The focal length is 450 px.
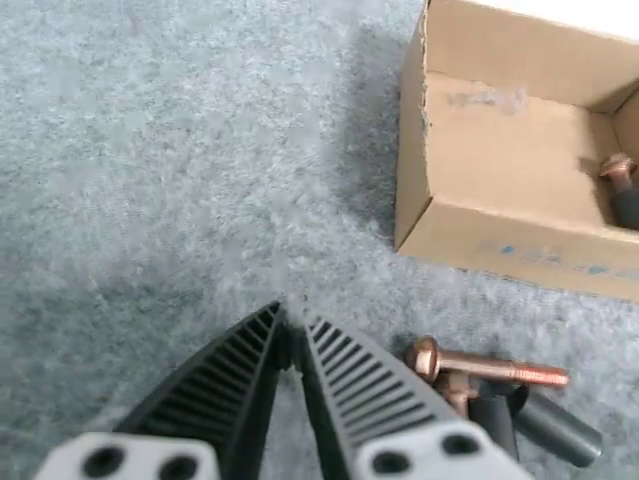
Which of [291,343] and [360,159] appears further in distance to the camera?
[360,159]

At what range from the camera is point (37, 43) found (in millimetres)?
267

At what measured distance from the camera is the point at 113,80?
0.850 feet

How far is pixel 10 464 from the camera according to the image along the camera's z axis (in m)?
0.158

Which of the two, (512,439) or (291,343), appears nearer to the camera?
(291,343)

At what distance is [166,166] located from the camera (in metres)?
0.233

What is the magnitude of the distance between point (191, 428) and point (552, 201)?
240 millimetres

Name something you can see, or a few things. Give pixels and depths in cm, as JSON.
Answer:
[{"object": "box", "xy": [518, 250], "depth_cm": 20.7}, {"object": "bolts", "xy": [489, 365], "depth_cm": 19.5}]

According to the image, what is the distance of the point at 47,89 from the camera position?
249mm

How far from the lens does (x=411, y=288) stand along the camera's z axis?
0.706ft

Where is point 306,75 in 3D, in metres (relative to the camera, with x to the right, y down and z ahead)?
(-0.008, -0.103, 0.285)

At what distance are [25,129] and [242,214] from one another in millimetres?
122

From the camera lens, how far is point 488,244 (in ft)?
0.681

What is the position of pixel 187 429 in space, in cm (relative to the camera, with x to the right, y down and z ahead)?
(-2.4, 3.5, 8.3)

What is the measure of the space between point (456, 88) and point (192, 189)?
18.4 cm

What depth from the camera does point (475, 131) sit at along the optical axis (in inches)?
10.92

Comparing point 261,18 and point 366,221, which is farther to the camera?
point 261,18

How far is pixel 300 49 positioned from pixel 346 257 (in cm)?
15.7
